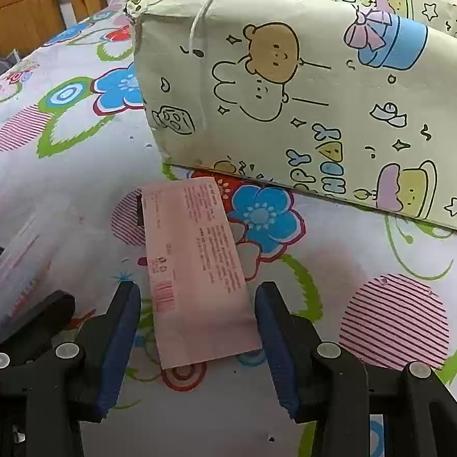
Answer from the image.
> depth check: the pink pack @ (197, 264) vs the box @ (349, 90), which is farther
The pink pack
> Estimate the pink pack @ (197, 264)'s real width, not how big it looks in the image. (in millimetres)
~38 mm
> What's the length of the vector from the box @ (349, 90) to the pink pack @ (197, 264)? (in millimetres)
~90 mm
